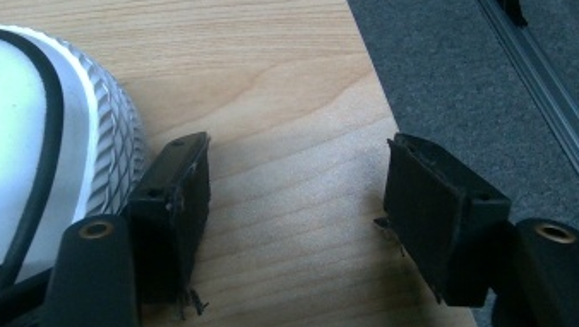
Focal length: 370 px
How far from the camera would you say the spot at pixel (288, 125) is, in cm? 12.3 cm
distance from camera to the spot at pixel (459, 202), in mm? 67 mm
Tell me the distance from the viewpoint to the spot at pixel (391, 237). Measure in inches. 4.3 in
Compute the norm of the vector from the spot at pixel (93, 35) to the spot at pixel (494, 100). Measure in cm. 98.5 cm
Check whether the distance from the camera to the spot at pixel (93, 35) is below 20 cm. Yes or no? yes
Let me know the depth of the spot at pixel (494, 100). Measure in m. 0.933 m
